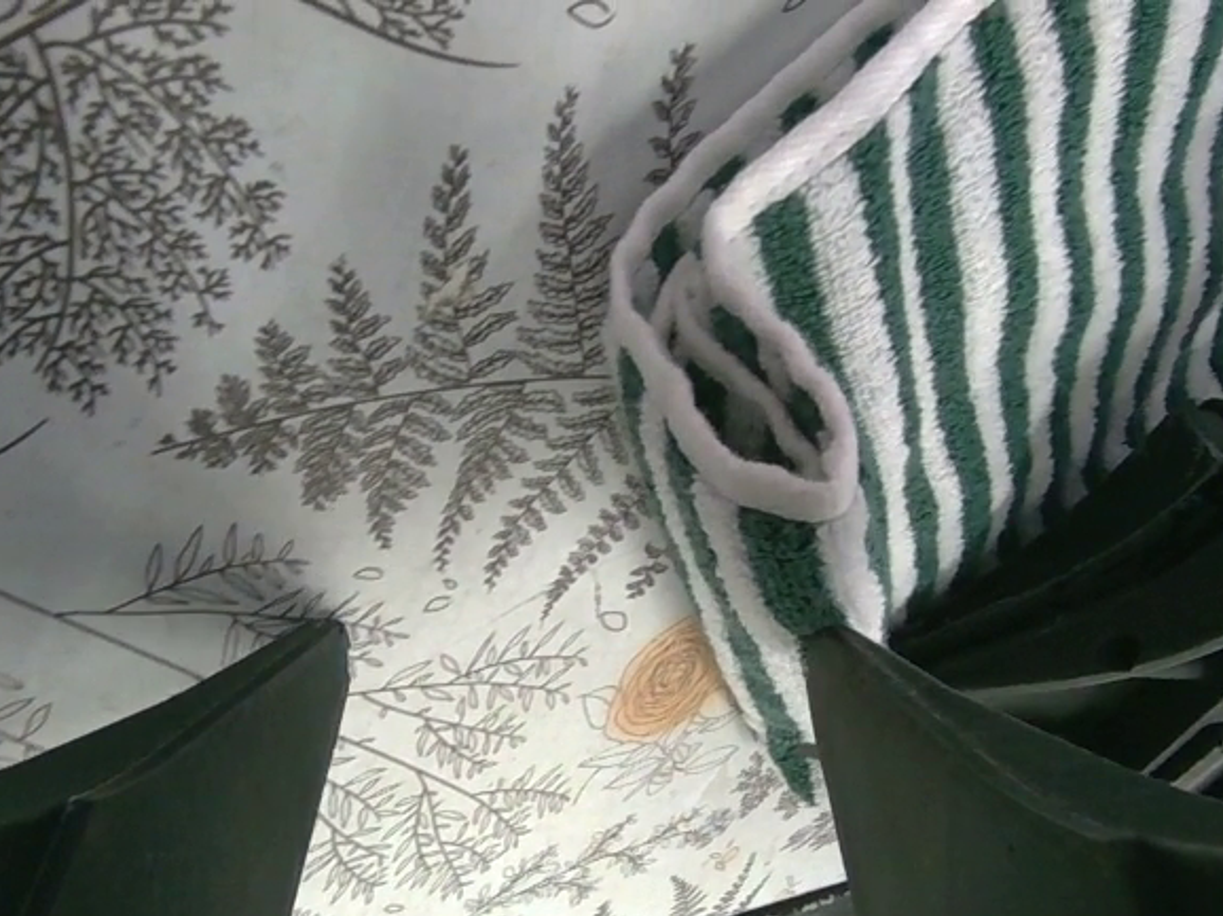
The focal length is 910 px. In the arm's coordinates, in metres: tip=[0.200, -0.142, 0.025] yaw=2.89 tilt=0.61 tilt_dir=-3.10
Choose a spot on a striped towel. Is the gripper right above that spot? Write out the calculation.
Striped towel: pixel (951, 265)
Where the gripper would land: (503, 555)
Gap right in the image ≈ 0.083 m
Gap up in the image ≈ 0.042 m
Image right, in the arm's axes = (cos(yaw), sin(yaw)) = (cos(2.89), sin(2.89)) = (-0.969, 0.249)
Image up, in the arm's axes = (-sin(yaw), cos(yaw)) = (-0.249, -0.969)
Move = gap right × image right + gap up × image up = 0.083 × (-0.969, 0.249) + 0.042 × (-0.249, -0.969) = (-0.091, -0.020) m
Target = tip + move = (0.200, -0.142) + (-0.091, -0.020) = (0.109, -0.162) m
Length of the move = √((-0.091)² + (-0.020)²) = 0.093 m
Lined up (within 0.02 m)? 0.093 ≥ 0.02, so no
